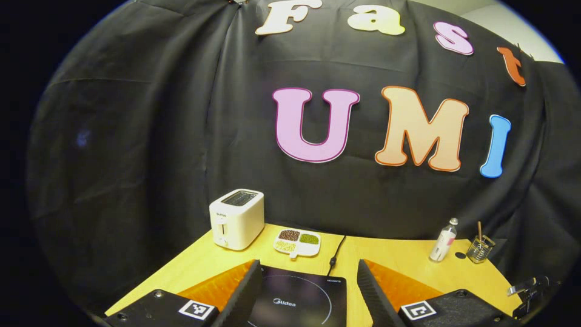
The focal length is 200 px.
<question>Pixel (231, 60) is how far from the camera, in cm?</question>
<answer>71.7 centimetres.</answer>
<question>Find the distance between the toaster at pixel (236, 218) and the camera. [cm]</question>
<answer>52.2 centimetres.</answer>
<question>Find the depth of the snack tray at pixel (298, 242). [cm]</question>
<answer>61.2 centimetres.</answer>
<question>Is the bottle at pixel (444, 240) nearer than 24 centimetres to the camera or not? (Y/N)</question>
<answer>N.</answer>
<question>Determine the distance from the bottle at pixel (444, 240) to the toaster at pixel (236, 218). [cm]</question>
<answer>67.3 centimetres.</answer>
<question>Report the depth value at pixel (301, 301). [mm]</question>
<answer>304 millimetres.</answer>
